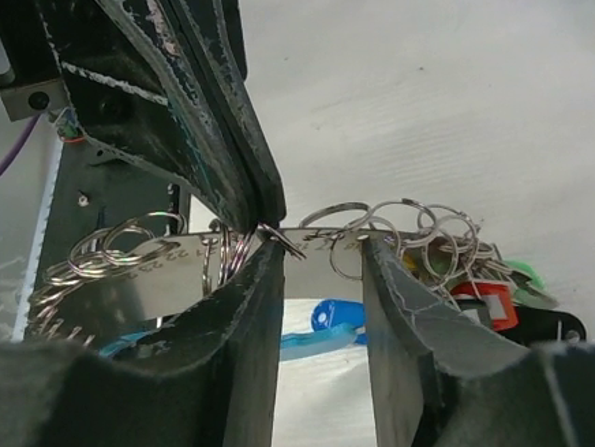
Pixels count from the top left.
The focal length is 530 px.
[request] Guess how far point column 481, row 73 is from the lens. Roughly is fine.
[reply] 32 cm.
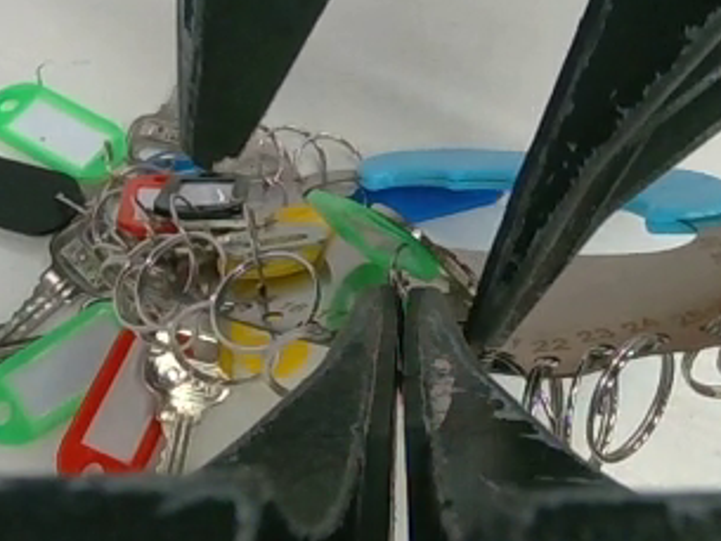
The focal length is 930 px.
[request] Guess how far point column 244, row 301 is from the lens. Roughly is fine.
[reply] 20 cm.
